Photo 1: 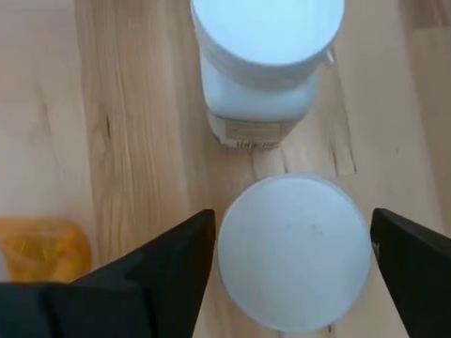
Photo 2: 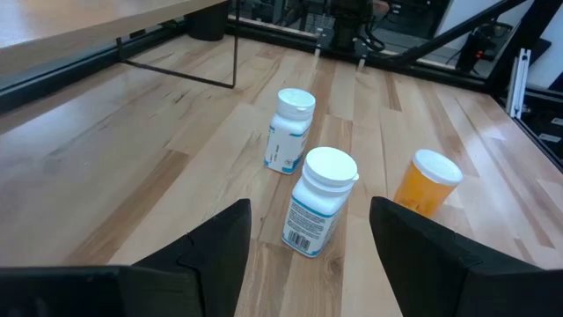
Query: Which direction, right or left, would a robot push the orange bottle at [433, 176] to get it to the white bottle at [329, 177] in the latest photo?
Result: Left
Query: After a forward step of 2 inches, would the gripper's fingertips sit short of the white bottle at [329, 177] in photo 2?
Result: Yes
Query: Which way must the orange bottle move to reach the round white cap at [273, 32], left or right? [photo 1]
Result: Right
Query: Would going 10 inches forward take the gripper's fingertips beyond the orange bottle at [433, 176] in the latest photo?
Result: Yes
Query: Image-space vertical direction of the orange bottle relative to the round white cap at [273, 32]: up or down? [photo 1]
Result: Down
